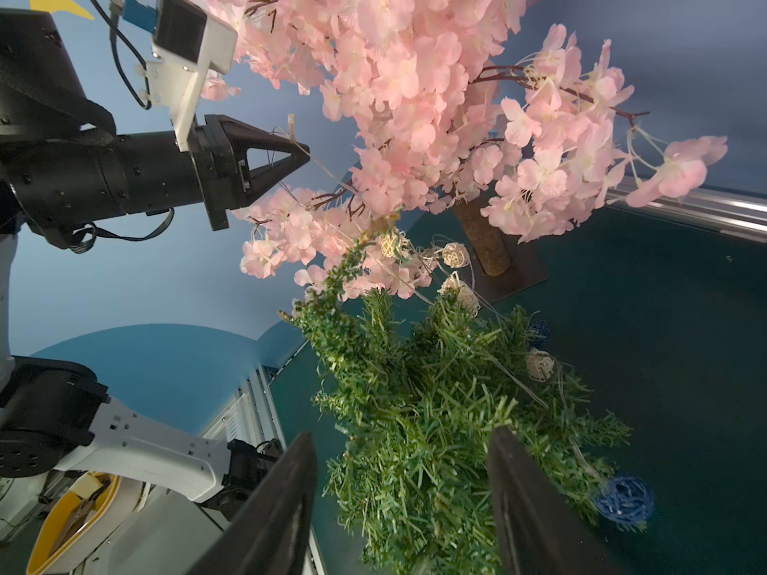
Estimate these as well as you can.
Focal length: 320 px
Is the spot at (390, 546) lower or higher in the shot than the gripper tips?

Lower

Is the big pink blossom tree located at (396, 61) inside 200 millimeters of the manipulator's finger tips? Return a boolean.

False

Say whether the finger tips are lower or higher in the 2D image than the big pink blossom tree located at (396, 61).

Lower

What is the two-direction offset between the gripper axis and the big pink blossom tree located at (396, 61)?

5 millimeters to the left, 115 millimeters up

